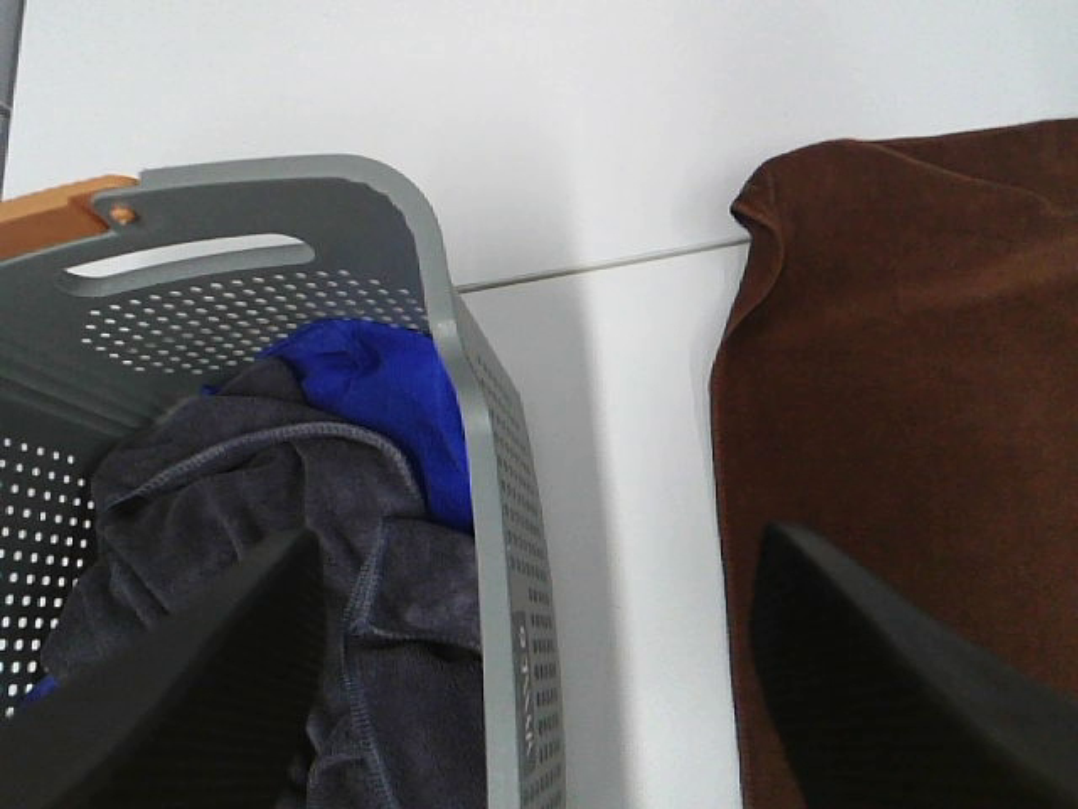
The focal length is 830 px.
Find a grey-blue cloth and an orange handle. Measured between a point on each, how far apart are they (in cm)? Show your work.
Grey-blue cloth: pixel (245, 464), depth ≈ 41.6 cm
Orange handle: pixel (51, 218), depth ≈ 34.1 cm
Gap in the image plane ≈ 12.1 cm
Depth gap = 41.6 − 34.1 = 7.5 cm
Total distance = √(gap in the image plane² + depth gap²) = √(12.1² + 7.5²) = 14.2 cm
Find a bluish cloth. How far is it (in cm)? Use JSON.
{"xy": [376, 375], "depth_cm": 42.3}
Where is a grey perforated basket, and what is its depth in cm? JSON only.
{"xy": [98, 353], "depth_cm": 43.1}
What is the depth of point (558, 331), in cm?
48.7
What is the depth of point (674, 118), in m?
0.52
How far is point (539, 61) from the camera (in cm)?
54.6
